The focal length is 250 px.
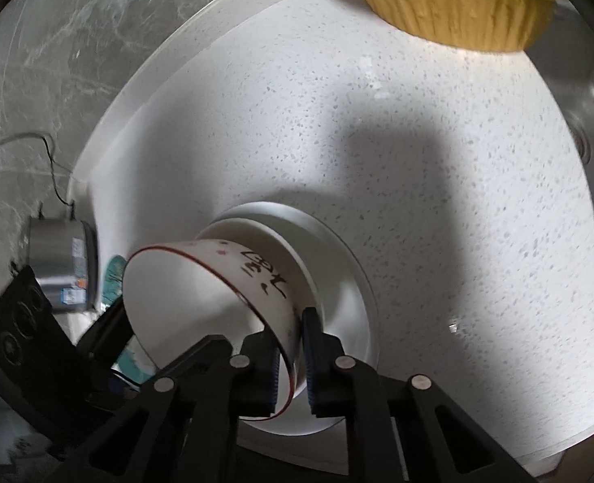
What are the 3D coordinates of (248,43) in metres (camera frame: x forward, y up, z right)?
(0.248, 0.266, -0.062)

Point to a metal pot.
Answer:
(63, 266)

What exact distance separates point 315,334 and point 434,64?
0.228m

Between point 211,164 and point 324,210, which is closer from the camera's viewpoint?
point 324,210

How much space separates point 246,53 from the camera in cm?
24.8

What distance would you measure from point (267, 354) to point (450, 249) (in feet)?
0.468

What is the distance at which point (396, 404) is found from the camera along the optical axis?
2.42 inches

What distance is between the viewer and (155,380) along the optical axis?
0.203 feet

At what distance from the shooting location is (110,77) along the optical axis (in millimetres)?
282

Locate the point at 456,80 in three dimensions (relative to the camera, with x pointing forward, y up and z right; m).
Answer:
(0.141, 0.134, 0.134)

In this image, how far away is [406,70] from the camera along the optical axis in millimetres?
162

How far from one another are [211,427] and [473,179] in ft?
0.659

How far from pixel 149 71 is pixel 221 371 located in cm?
49.1

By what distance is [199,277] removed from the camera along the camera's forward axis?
0.155 meters

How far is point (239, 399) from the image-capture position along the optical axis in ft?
0.212

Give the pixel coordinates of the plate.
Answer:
[345, 294]

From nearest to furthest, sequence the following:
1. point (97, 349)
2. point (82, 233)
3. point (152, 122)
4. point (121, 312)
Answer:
point (97, 349), point (121, 312), point (152, 122), point (82, 233)

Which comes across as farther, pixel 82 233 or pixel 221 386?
pixel 82 233

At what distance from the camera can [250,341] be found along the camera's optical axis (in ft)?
0.307

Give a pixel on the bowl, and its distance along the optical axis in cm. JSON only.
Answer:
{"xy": [207, 294], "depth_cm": 15.9}
